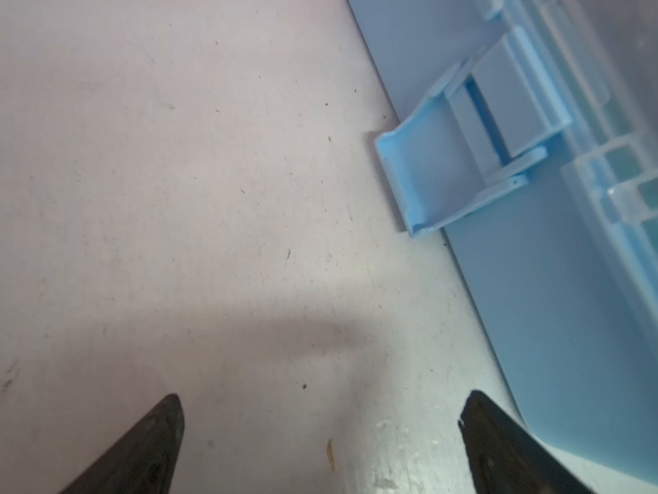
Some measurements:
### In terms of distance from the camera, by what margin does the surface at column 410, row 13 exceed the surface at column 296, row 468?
about 3 cm

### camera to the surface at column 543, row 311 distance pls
about 12 cm

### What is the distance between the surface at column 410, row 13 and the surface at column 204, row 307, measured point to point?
about 15 cm

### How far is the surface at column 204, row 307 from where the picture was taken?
about 11 cm

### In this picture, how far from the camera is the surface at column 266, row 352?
about 12 cm

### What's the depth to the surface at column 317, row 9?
about 17 cm

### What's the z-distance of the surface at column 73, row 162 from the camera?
about 11 cm

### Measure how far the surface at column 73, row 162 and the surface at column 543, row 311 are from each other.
about 18 cm

